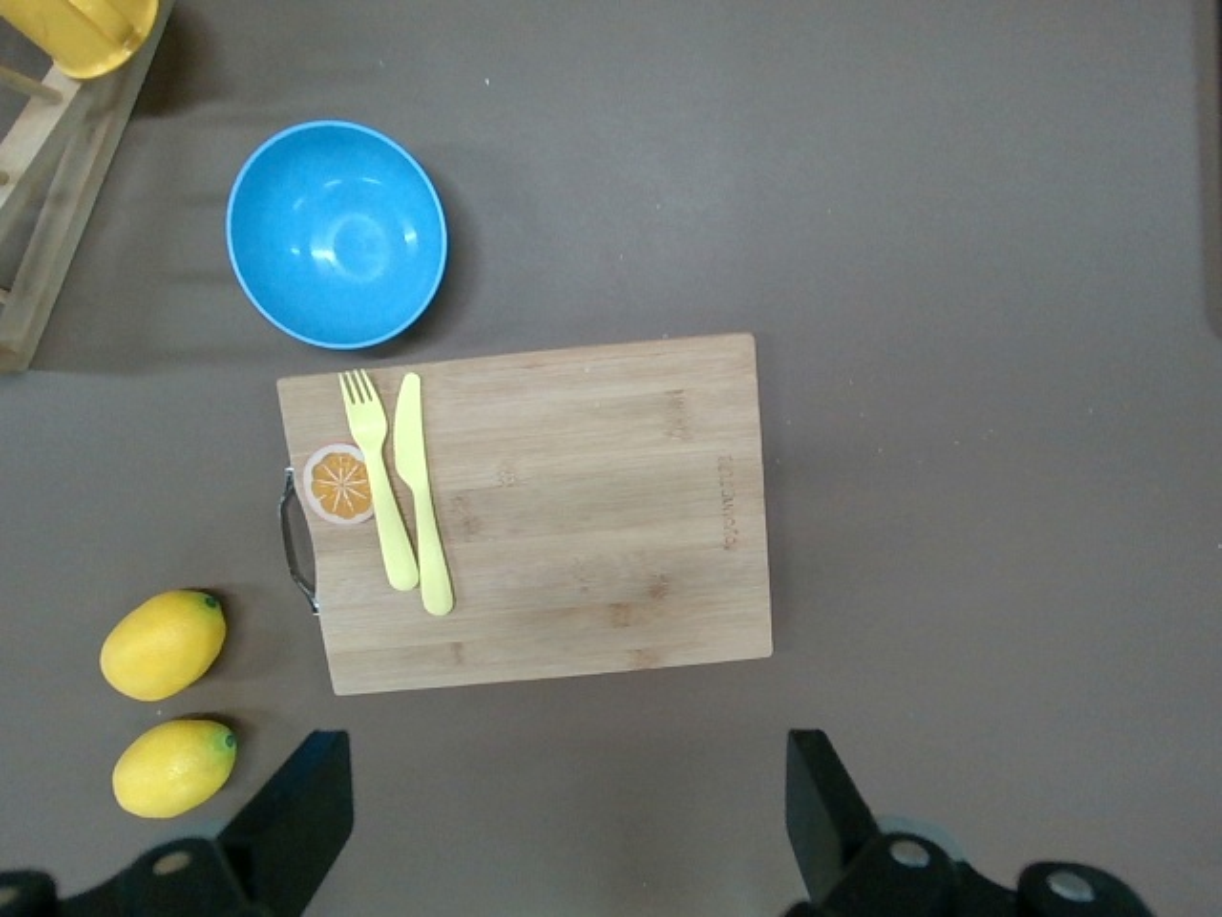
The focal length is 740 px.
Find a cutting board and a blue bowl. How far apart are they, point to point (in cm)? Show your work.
Cutting board: at (600, 469), depth ≈ 52.0 cm
Blue bowl: at (333, 220), depth ≈ 48.5 cm
Gap across the image ≈ 24.0 cm
Depth gap = 52.0 - 48.5 = 3.5 cm
Straight-line distance = √(gap across the image² + depth gap²) = √(24.0² + 3.5²) = 24.3 cm
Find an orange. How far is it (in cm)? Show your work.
Pixel: (337, 478)
Opposite edges: (337, 444), (337, 522)
Size in pixels = 522 - 444 = 78 px
Real size ≈ 5.6 cm
Depth = focal length · real size / size in pixels = 740 · 5.6 / 78 = 53.1 cm
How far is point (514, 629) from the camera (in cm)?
54.2
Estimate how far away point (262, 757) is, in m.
0.573
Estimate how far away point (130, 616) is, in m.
0.512
